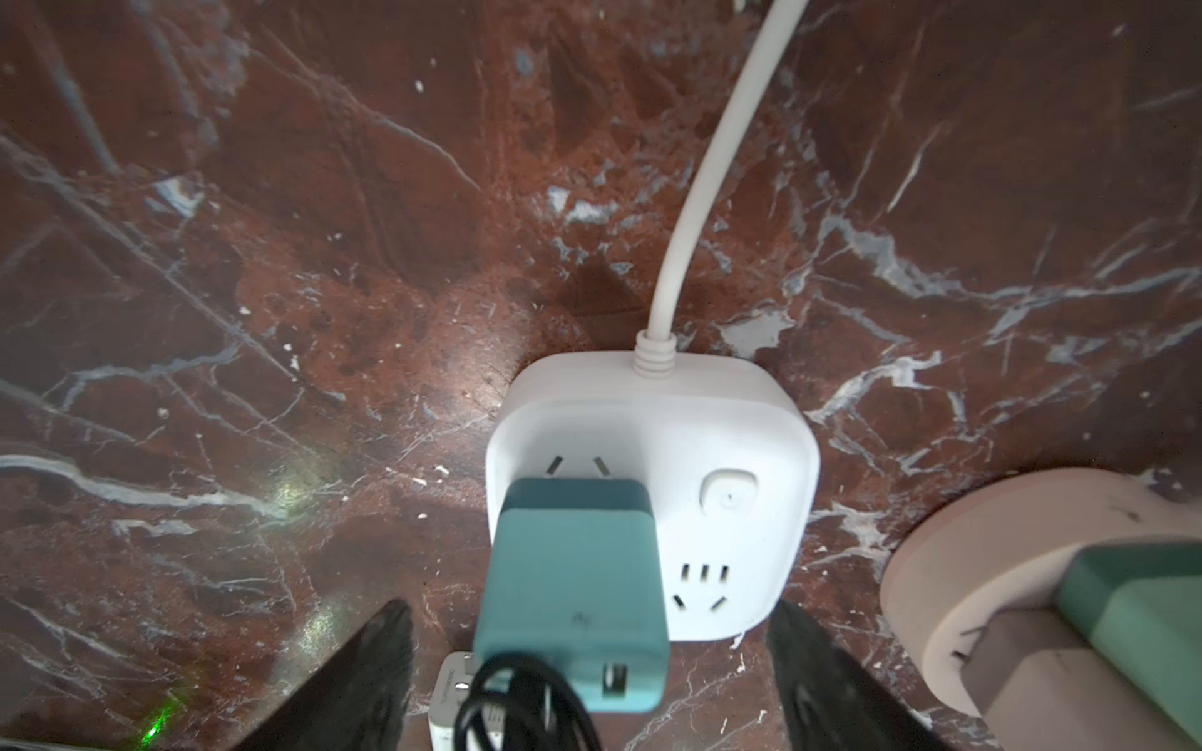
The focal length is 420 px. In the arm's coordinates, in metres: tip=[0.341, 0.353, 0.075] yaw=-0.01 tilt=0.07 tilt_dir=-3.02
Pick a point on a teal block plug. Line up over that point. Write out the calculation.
Teal block plug: pixel (571, 571)
Where the gripper would land: (580, 620)
Gap right in the image ≈ -0.002 m
Gap up in the image ≈ 0.006 m
Image right, in the arm's axes = (cos(yaw), sin(yaw)) = (cos(-0.01), sin(-0.01)) = (1.000, -0.010)
Image up, in the arm's axes = (-sin(yaw), cos(yaw)) = (0.010, 1.000)
Move = gap right × image right + gap up × image up = -0.002 × (1.000, -0.010) + 0.006 × (0.010, 1.000) = (-0.002, 0.006) m
New position = tip + move = (0.341, 0.353) + (-0.002, 0.006) = (0.339, 0.359) m
Length of the move = √((-0.002)² + 0.006²) = 0.006 m
Lined up before the move (within 0.02 m)? 0.006 < 0.02, so yes
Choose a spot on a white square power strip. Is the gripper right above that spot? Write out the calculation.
White square power strip: pixel (715, 417)
Where the gripper would land: (580, 620)
Gap right in the image ≈ 0.035 m
Gap up in the image ≈ 0.027 m
Image right, in the arm's axes = (cos(yaw), sin(yaw)) = (cos(-0.01), sin(-0.01)) = (1.000, -0.010)
Image up, in the arm's axes = (-sin(yaw), cos(yaw)) = (0.010, 1.000)
Move = gap right × image right + gap up × image up = 0.035 × (1.000, -0.010) + 0.027 × (0.010, 1.000) = (0.035, 0.027) m
New position = tip + move = (0.341, 0.353) + (0.035, 0.027) = (0.376, 0.380) m
Length of the move = √(0.035² + 0.027²) = 0.044 m
Lined up (within 0.02 m)? 0.044 ≥ 0.02, so no
